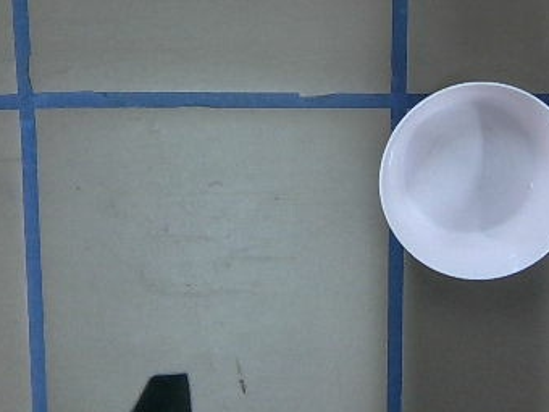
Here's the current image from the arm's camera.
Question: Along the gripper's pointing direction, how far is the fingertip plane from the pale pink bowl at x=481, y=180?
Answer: 33.0 centimetres.

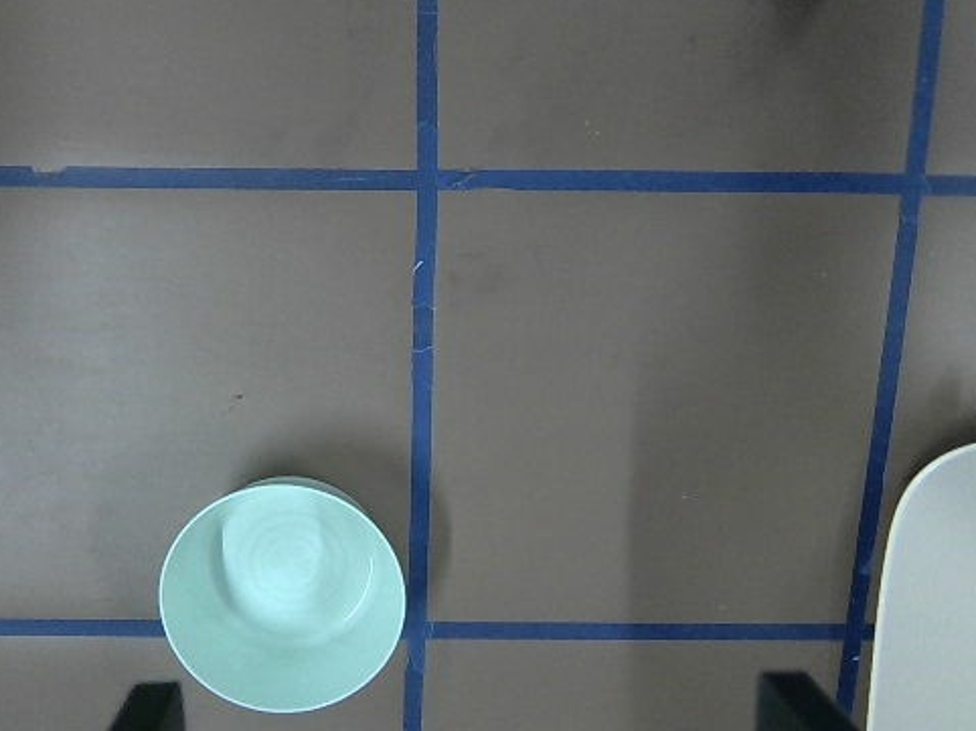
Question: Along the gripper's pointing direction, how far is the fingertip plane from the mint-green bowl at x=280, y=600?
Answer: 33.1 centimetres.

